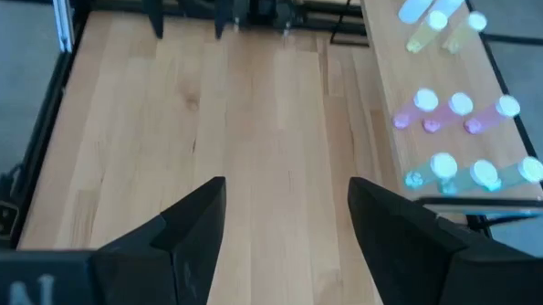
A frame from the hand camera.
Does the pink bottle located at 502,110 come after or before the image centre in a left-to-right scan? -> After
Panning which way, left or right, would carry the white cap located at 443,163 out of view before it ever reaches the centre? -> Left
